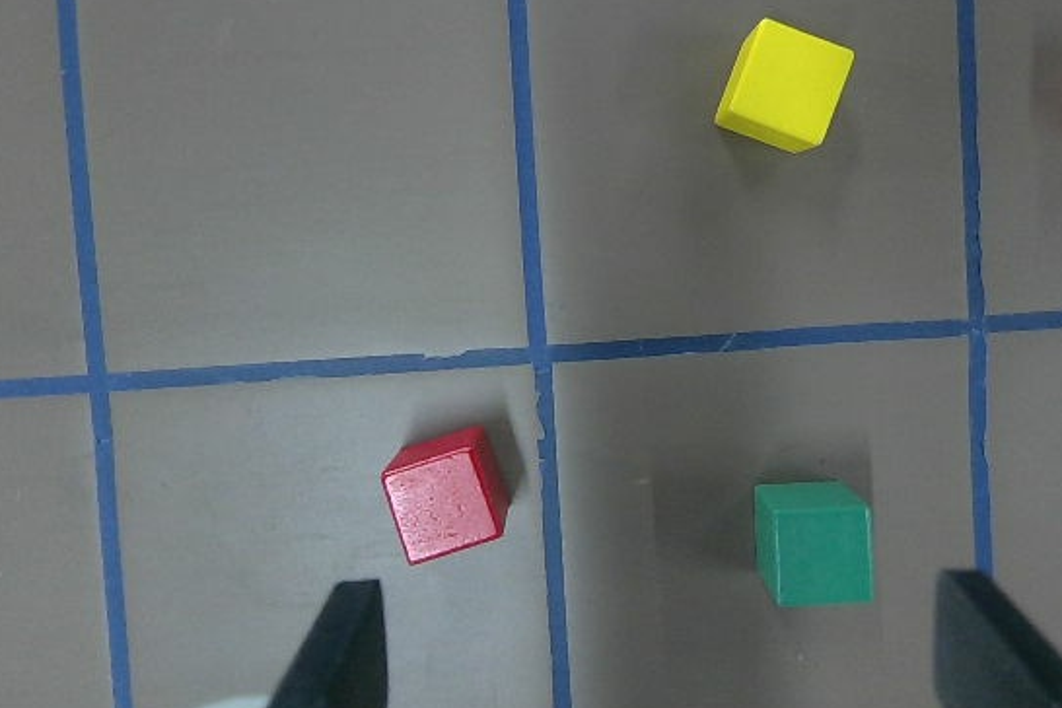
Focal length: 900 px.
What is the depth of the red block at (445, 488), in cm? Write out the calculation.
Real span ≈ 6.1 cm
Edge pixels: (430, 438), (465, 549)
Apparent span = √((465 - 430)² + (549 - 438)²) = 116 px
Distance from the camera = focal length · real span / apparent span = 900 · 6.1 / 116 = 47.3 cm
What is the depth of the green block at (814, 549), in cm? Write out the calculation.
Real span ≈ 6.5 cm
Edge pixels: (811, 480), (817, 604)
Apparent span = √((817 - 811)² + (604 - 480)²) = 124 px
Distance from the camera = focal length · real span / apparent span = 900 · 6.5 / 124 = 47.2 cm
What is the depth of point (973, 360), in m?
0.50
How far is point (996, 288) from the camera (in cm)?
49.9
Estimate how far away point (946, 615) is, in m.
0.14
